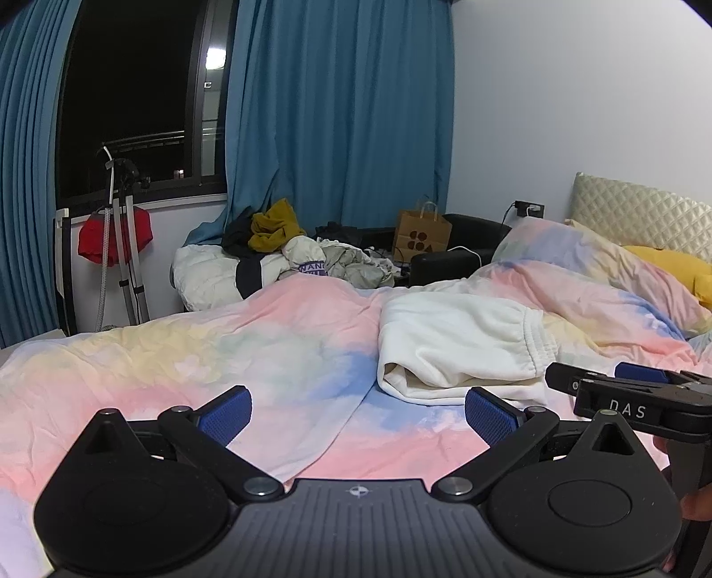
Is the spot at pixel <279, 295> nearer to the camera than the spot at pixel <218, 201>, or the other way round?
[a] the spot at pixel <218, 201>
[b] the spot at pixel <279, 295>
Answer:
[b]
What's the distance between the spot at pixel <279, 295> and the spot at pixel <224, 51>?
[a] 0.83m
[b] 1.71m
Answer:
[b]
From this vantage point, how far off is the spot at pixel <458, 303>?
[a] 0.15m
[b] 0.66m
[c] 1.38m
[d] 0.31m
Answer:
[b]
Hey, which is nearer the camera, the spot at pixel <636, 241> or the spot at pixel <224, 51>?
[a] the spot at pixel <224, 51>
[b] the spot at pixel <636, 241>
Answer:
[b]
Find the depth of the spot at pixel <165, 278>.
[a] 3.24m
[b] 1.57m
[c] 6.69m
Answer:
[b]
